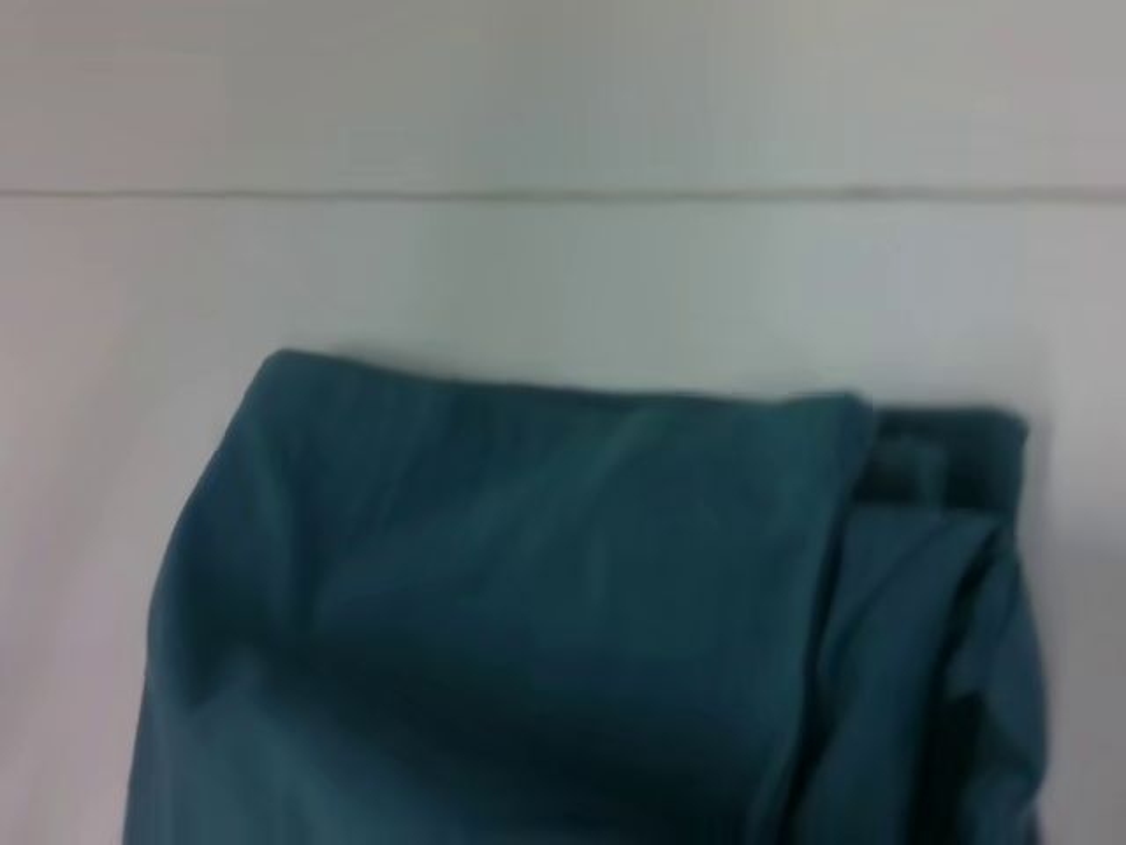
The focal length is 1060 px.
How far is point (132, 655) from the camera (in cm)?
40.0
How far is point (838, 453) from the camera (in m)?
0.322
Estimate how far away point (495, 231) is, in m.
0.419
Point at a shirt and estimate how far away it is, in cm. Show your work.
Location: (563, 617)
Endpoints: (153, 597), (1028, 597)
Span in the image = 1028 - 153 = 875 px
Real span ≈ 28.4 cm
Depth = focal length · real span / span in the image = 1060 · 28.4 / 875 = 34.4 cm
